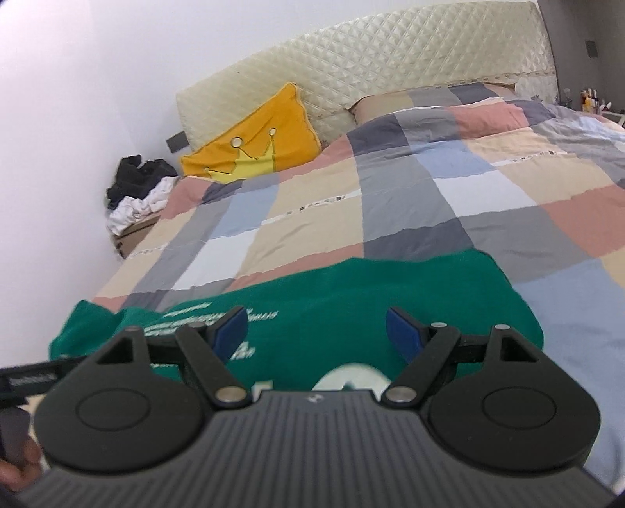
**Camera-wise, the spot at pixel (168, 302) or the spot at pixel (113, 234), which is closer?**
spot at pixel (168, 302)

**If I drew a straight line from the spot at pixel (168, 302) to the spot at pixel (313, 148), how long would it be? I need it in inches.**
29.2

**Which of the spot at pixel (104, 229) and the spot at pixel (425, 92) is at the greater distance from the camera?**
spot at pixel (104, 229)

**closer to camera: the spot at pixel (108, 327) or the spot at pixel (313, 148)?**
spot at pixel (108, 327)

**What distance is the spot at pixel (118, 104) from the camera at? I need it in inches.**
47.8

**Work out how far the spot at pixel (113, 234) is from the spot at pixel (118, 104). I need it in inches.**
29.6

